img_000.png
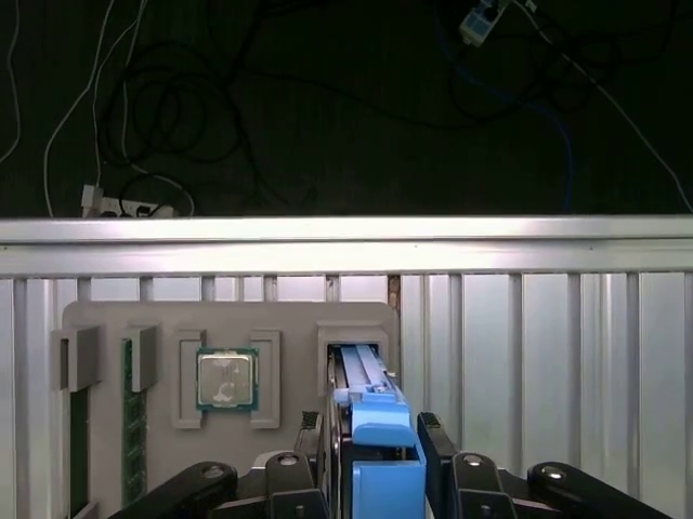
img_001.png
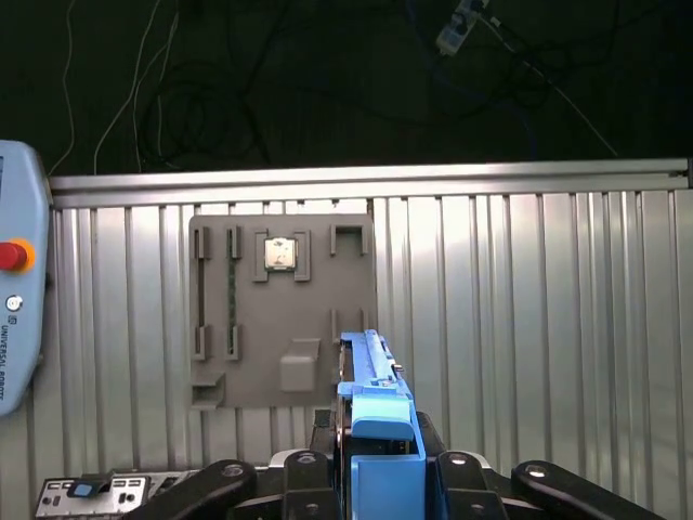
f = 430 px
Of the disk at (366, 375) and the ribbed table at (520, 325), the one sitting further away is the ribbed table.
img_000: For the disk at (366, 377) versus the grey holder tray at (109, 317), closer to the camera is the disk.
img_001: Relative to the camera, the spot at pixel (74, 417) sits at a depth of 488 mm.
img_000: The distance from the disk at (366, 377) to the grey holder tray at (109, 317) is 182 mm.
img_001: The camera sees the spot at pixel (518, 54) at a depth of 1340 mm.
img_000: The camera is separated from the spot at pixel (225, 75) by 1096 mm.
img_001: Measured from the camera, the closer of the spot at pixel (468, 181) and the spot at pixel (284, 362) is the spot at pixel (284, 362).
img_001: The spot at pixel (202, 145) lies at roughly 1329 mm from the camera.
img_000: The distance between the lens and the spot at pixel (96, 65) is 1100 mm.
